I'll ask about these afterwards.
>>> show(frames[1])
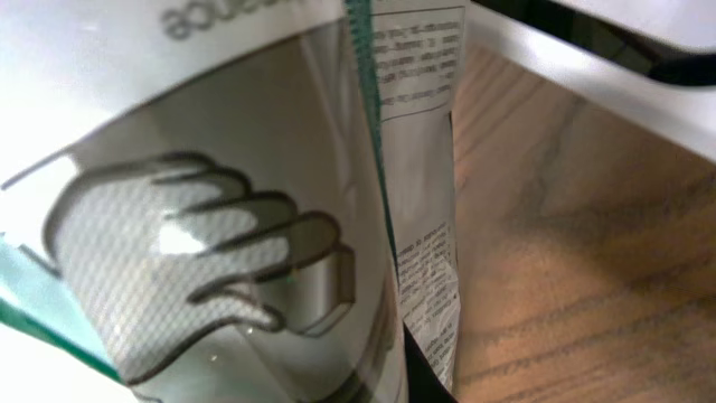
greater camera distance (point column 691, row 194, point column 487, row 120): Point column 487, row 120
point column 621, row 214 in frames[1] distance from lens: 13.1cm
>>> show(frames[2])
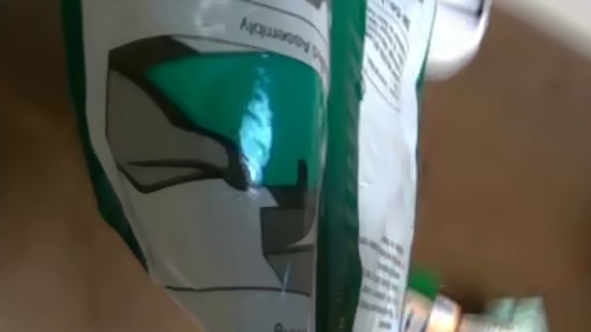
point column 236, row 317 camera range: 7.5cm
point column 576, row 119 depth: 73.0cm
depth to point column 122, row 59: 8.2cm
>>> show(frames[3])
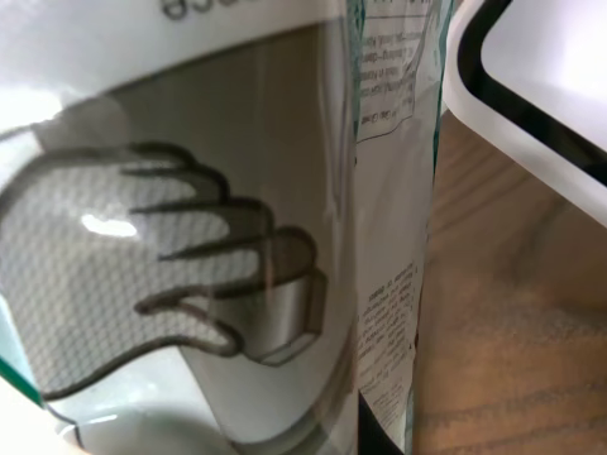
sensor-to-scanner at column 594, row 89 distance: 10.3cm
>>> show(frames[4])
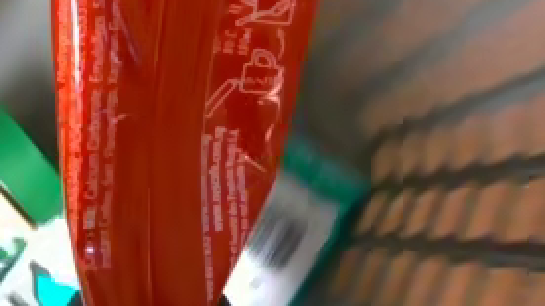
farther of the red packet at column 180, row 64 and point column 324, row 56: Point column 324, row 56
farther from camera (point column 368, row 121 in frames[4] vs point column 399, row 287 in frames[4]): Point column 368, row 121 in frames[4]
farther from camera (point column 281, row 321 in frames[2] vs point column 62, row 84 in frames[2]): Point column 62, row 84 in frames[2]
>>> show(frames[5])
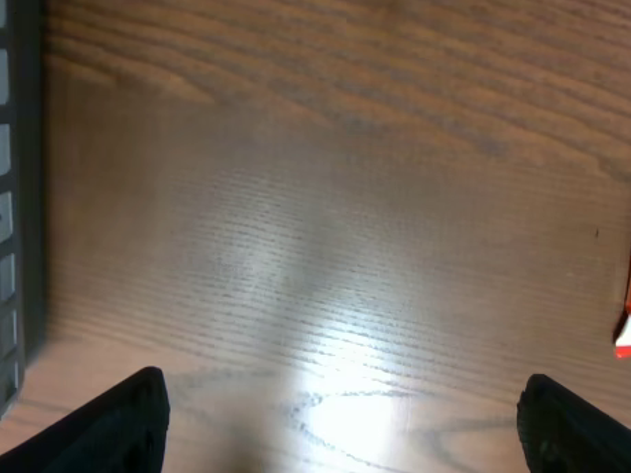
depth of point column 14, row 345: 28.2cm
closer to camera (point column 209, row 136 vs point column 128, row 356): Point column 209, row 136
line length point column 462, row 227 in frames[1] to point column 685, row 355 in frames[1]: 9.8cm
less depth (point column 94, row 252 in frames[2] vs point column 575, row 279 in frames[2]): Point column 94, row 252 in frames[2]
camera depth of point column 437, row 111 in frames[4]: 31.0cm
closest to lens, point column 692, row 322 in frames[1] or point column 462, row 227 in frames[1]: Point column 692, row 322 in frames[1]
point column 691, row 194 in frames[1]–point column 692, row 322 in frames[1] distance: 4.1cm
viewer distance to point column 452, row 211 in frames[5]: 28.3cm
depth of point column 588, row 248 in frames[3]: 16.6cm
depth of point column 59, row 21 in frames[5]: 27.0cm
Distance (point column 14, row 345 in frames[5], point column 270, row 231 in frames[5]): 16.8cm
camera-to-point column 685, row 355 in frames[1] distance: 11.6cm
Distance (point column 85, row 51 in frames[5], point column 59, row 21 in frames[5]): 2.1cm
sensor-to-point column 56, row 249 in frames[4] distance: 32.2cm
